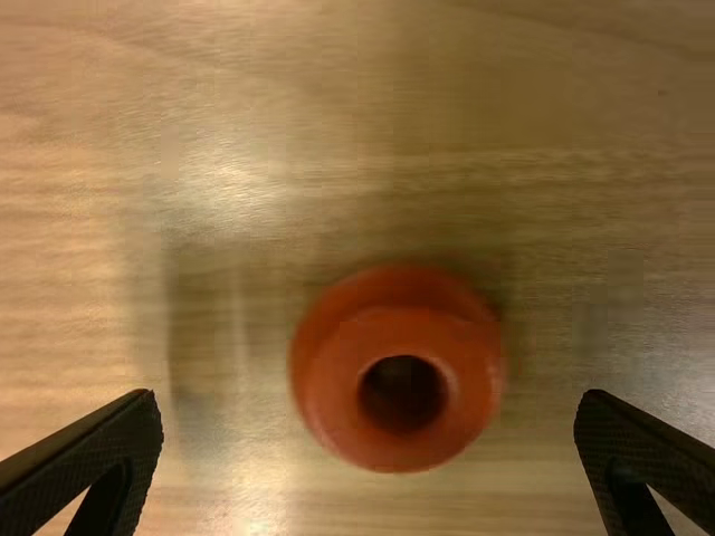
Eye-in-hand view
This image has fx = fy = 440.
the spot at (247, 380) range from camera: 10.3 cm
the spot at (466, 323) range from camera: 7.8 cm
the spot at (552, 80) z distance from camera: 8.3 cm
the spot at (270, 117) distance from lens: 8.4 cm
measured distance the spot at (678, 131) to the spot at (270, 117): 8.1 cm
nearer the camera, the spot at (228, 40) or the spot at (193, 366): the spot at (228, 40)
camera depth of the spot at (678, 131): 8.7 cm
